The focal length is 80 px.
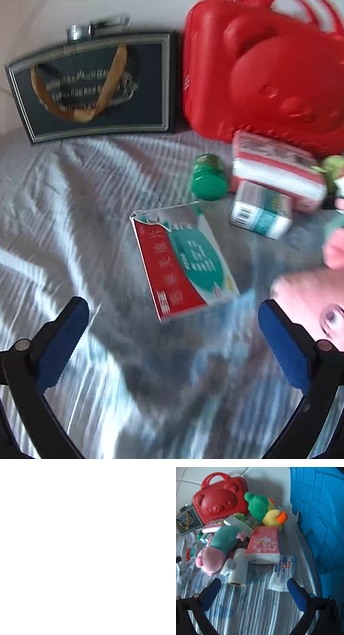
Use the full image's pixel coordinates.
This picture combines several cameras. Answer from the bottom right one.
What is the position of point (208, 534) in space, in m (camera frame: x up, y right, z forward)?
(0.075, -0.224, 0.290)

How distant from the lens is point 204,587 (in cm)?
18.9

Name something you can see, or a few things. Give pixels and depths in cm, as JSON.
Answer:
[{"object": "white wet-wipe packet", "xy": [283, 571], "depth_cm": 19.8}]

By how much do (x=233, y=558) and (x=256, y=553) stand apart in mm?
68

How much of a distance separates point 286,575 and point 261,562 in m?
0.076

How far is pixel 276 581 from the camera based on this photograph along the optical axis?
185mm

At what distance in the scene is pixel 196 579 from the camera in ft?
0.674

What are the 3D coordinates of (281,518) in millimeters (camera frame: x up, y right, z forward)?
(108, 71, 241)

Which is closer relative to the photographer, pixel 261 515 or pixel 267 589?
pixel 267 589

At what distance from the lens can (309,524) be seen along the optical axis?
0.522ft

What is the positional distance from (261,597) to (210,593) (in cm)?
14.1

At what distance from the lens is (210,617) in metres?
0.134

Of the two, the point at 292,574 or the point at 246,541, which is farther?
the point at 246,541

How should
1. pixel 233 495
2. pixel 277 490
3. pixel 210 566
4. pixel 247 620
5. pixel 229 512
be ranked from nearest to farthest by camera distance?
1. pixel 247 620
2. pixel 210 566
3. pixel 233 495
4. pixel 229 512
5. pixel 277 490

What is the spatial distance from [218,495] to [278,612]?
46.9 cm

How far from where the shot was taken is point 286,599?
168 millimetres

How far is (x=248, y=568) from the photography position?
227 mm

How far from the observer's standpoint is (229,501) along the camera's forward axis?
287mm
